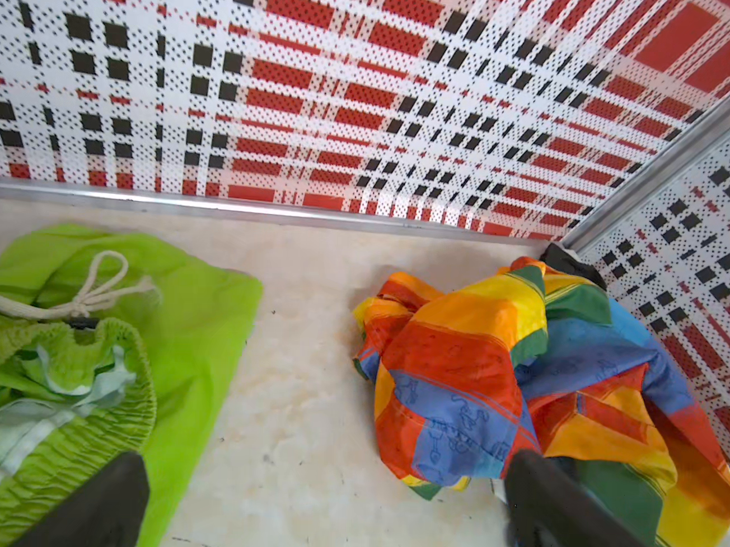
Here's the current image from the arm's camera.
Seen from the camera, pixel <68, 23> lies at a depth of 30.9 cm.
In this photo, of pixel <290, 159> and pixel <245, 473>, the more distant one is pixel <290, 159>.
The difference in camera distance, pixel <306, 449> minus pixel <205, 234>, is -8.4 cm.
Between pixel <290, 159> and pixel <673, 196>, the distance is 67.0 cm.
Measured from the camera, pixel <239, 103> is 42.7 cm away.
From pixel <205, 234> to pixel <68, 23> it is 23.3 cm.
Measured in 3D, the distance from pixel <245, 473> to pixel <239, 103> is 37.1 cm.
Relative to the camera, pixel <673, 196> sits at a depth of 71.6 cm.
